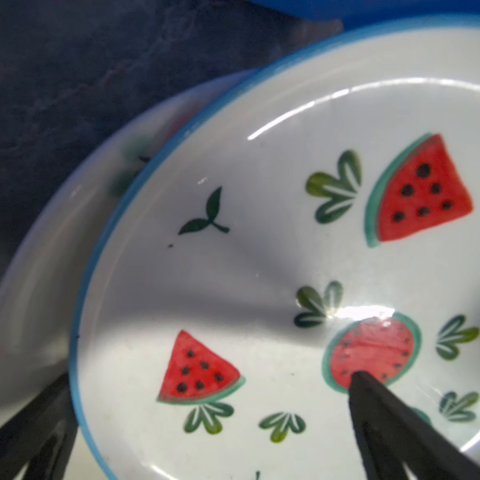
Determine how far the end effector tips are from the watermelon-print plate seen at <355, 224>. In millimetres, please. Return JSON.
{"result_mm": 73}
